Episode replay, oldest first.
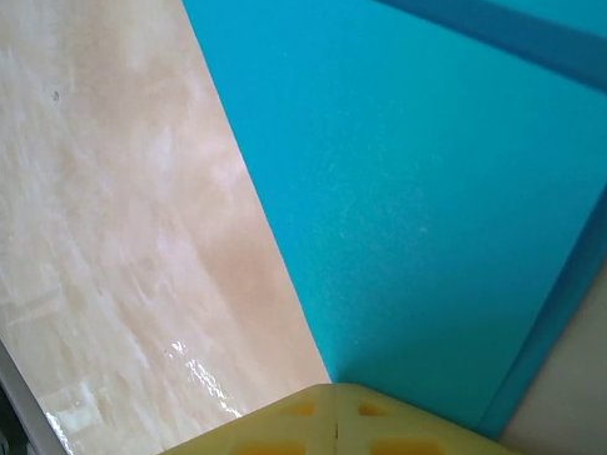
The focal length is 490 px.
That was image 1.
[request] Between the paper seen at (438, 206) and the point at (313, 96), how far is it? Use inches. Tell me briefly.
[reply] My estimate is 1.1 inches.
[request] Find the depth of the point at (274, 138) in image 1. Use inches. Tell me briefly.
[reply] The depth is 3.5 inches.
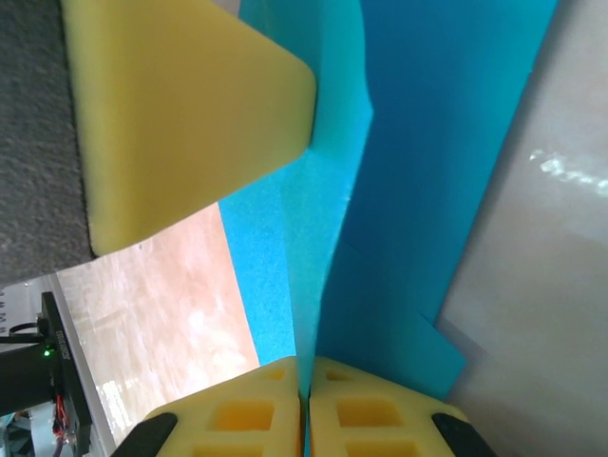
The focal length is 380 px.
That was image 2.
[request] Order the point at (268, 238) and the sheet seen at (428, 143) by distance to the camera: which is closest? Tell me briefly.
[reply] That's the sheet seen at (428, 143).
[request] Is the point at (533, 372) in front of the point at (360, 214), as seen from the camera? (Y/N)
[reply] Y
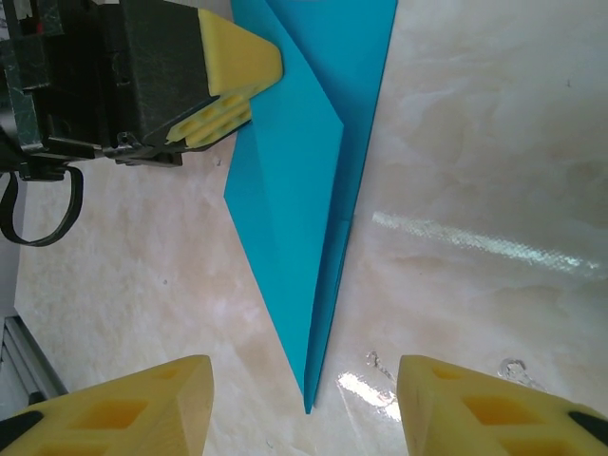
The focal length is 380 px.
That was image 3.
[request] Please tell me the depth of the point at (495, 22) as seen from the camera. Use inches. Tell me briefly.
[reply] I'd estimate 5.3 inches.
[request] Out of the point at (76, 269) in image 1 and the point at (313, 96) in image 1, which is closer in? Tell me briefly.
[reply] Should be the point at (313, 96) in image 1.
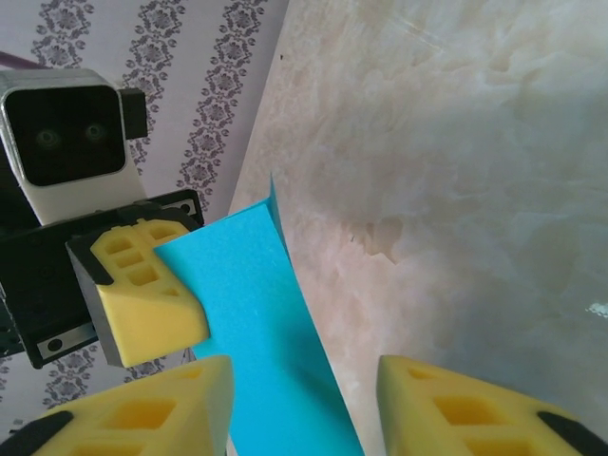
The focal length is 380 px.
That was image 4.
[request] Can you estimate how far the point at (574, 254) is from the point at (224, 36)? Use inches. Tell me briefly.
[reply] Just about 26.9 inches.
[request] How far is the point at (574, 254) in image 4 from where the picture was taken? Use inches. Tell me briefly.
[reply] Close to 5.0 inches.
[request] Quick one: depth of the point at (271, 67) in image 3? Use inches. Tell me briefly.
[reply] About 6.3 inches from the camera.
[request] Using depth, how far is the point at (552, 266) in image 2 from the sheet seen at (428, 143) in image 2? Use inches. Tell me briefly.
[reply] Approximately 1.2 inches.
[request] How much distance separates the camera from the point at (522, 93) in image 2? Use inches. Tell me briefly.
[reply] The point at (522, 93) in image 2 sits about 2.4 inches away.
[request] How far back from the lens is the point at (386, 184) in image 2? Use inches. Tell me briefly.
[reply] The camera is 3.2 inches from the point at (386, 184) in image 2.
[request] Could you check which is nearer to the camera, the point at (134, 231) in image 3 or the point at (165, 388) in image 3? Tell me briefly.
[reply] The point at (165, 388) in image 3 is nearer the lens.
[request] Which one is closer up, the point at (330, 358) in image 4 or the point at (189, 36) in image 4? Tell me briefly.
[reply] The point at (330, 358) in image 4, it seems.
